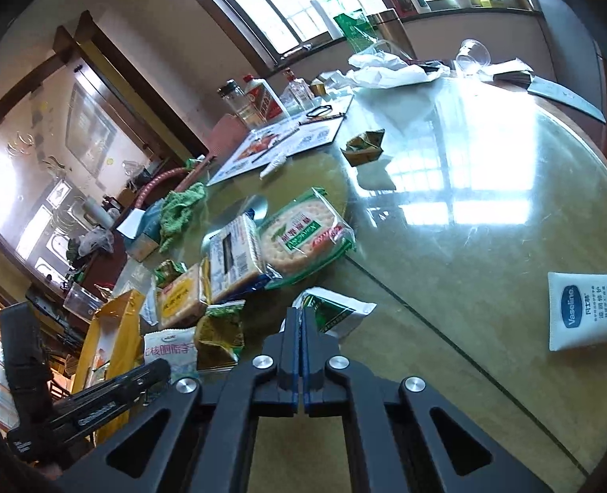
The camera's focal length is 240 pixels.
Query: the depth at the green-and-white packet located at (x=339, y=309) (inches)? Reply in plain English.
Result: Somewhere near 5.3 inches.
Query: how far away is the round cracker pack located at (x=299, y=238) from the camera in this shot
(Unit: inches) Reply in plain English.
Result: Depth: 8.0 inches.
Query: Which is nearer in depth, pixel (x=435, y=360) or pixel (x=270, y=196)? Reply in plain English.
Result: Pixel (x=435, y=360), I think.
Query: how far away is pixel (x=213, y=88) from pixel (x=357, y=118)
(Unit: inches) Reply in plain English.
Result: 64.1 inches or so.
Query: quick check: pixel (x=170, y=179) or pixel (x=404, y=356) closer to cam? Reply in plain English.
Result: Pixel (x=404, y=356) is nearer.
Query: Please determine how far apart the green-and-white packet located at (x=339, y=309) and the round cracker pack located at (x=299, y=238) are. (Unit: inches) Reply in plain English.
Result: Straight line: 3.3 inches.
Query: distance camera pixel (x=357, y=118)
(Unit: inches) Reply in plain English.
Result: Pixel (x=357, y=118) sits about 14.0 inches away.
